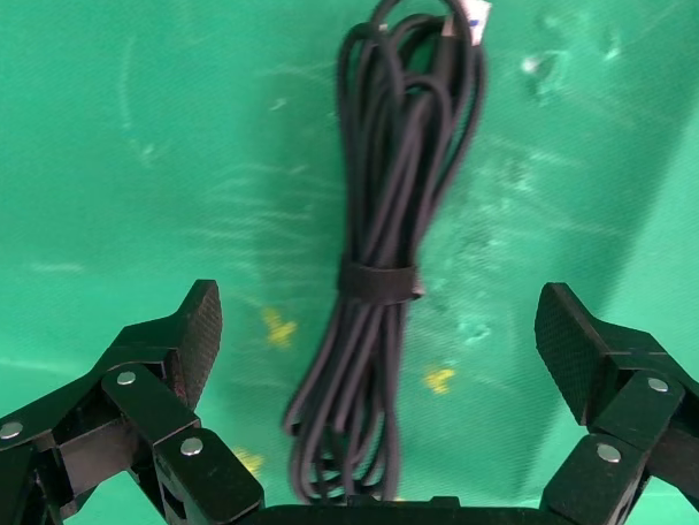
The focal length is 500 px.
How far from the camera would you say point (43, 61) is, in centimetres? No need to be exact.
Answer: 17 cm
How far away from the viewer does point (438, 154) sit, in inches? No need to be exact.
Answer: 6 in
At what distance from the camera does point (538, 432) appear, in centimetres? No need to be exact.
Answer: 20 cm
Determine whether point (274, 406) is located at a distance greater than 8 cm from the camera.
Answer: yes
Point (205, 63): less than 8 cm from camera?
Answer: no
